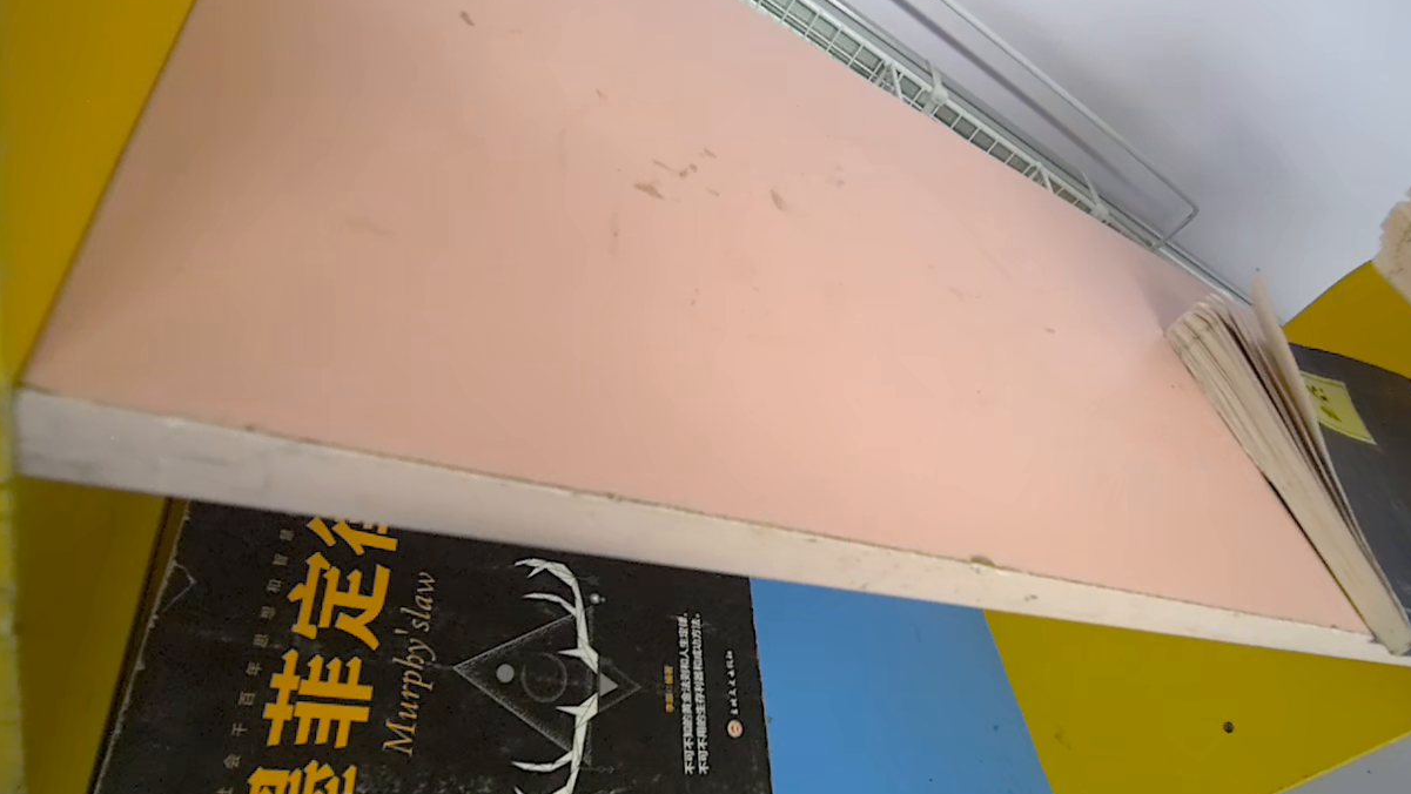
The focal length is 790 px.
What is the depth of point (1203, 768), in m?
0.451
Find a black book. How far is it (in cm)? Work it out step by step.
Pixel: (407, 706)
Edges: (111, 731), (760, 690)
Size in pixels = sqrt((760 - 111)^2 + (731 - 690)^2) = 650 px
Actual size ≈ 21.0 cm
Depth = focal length * actual size / size in pixels = 790 * 21.0 / 650 = 25.5 cm
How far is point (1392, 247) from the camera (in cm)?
24.5
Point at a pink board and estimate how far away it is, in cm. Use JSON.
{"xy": [517, 221], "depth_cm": 12.8}
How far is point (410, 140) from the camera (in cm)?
12.4
